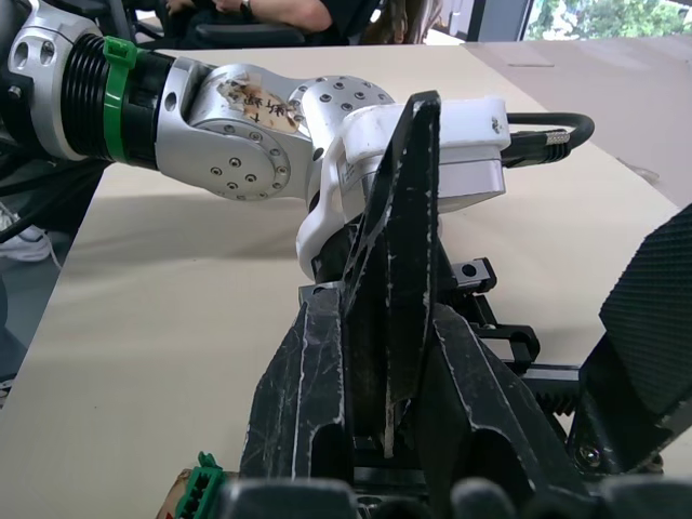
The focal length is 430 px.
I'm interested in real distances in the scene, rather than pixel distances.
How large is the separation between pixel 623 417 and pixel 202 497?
119 mm

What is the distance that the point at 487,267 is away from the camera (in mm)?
145

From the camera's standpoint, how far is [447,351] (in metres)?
0.070

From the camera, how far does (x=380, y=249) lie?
0.230ft

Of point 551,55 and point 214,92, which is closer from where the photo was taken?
point 214,92

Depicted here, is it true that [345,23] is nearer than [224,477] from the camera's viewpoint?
No

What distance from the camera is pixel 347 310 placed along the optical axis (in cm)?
7.6

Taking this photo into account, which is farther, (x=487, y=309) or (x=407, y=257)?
(x=487, y=309)

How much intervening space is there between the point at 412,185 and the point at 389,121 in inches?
2.23

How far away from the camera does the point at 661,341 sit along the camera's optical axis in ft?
0.274

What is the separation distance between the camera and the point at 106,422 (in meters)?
0.161

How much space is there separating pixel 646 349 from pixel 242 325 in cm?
15.6

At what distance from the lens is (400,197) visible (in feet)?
0.224

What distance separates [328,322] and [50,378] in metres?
0.164

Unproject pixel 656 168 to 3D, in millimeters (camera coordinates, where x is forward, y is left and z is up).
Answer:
(313, -233, 66)

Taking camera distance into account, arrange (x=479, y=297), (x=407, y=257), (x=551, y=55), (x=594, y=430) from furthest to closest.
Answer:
(x=551, y=55), (x=479, y=297), (x=594, y=430), (x=407, y=257)

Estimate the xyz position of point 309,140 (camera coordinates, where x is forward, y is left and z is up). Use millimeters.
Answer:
(207, 18, 57)

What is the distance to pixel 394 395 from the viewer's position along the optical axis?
0.077m

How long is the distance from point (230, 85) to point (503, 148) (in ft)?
0.458

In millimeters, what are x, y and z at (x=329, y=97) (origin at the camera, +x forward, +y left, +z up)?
(211, 9, 79)

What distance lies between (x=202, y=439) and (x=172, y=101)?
14.9 centimetres

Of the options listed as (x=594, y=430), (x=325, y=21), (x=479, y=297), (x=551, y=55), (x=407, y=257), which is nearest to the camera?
(x=407, y=257)

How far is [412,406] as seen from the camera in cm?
8.0
